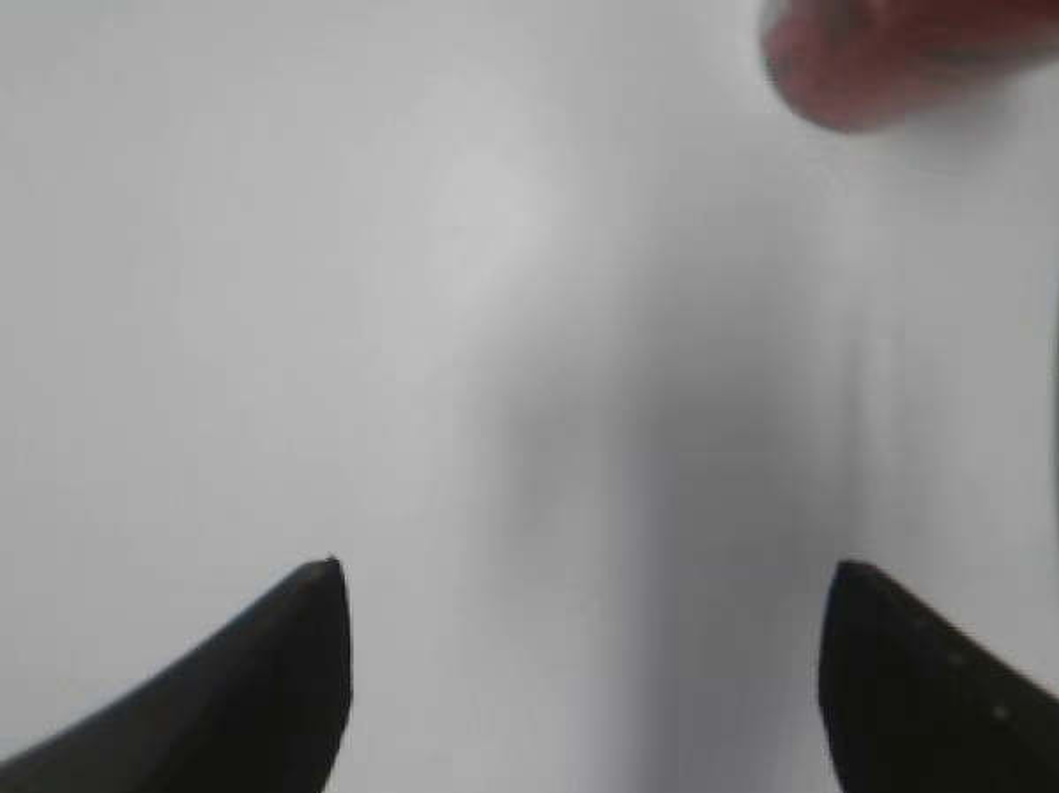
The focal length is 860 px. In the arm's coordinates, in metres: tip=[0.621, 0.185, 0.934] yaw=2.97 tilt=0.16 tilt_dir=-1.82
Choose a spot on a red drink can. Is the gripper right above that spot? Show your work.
Red drink can: pixel (851, 62)
Where the gripper would land: (573, 398)
Error right in the picture: about 0.068 m
Error up in the picture: about 0.095 m
Picture right, in the arm's axes = (cos(yaw), sin(yaw)) = (cos(2.97), sin(2.97)) = (-0.985, 0.171)
Picture up, in the arm's axes = (-sin(yaw), cos(yaw)) = (-0.171, -0.985)
Move = error right * picture right + error up * picture up = 0.068 * (-0.985, 0.171) + 0.095 * (-0.171, -0.985) = (-0.083, -0.082) m
Target = tip + move = (0.621, 0.185) + (-0.083, -0.082) = (0.538, 0.103) m
Distance to move = sqrt((-0.083)^2 + (-0.082)^2) = 0.117 m
Lined up (within 0.02 m)? 0.117 >= 0.02, so no
